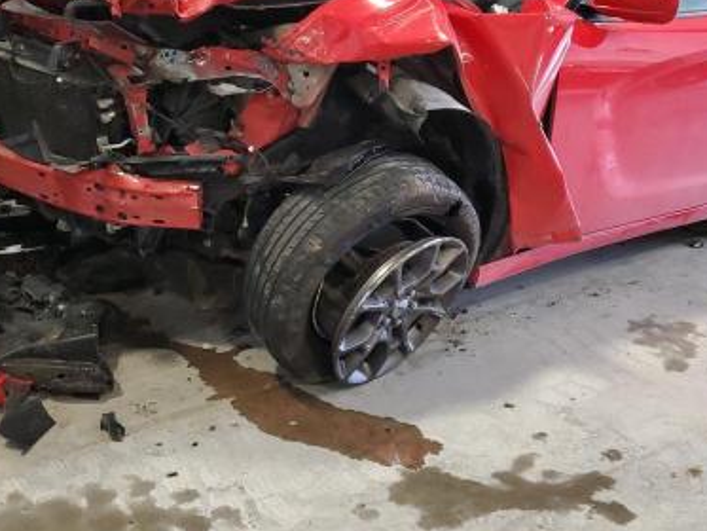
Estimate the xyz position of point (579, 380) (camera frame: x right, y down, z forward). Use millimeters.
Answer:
(691, 350, 2873)

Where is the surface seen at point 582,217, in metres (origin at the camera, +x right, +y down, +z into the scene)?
(0.75, -0.16, 3.04)

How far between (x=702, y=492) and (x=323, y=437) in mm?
980

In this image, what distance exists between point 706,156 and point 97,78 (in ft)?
6.87

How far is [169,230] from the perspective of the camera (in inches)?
111

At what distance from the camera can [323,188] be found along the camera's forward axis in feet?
8.39

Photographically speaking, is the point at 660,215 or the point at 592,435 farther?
the point at 660,215

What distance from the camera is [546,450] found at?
253cm

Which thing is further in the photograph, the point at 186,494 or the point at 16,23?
the point at 16,23

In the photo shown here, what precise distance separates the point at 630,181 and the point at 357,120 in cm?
101

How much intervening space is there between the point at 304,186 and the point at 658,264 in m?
1.81

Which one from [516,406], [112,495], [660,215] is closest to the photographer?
[112,495]

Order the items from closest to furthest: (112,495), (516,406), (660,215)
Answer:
(112,495) → (516,406) → (660,215)

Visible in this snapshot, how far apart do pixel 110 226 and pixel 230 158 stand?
1.93ft

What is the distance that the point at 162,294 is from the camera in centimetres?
329

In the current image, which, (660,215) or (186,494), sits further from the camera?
(660,215)

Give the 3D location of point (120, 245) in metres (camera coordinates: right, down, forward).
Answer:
(-0.76, -0.07, 3.13)

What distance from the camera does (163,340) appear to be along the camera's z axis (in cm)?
300

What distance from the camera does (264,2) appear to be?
2.41m

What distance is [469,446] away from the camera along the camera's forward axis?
8.28ft

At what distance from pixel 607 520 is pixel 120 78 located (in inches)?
65.0

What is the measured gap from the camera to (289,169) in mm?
2576

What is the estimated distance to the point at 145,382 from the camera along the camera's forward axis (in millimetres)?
2764
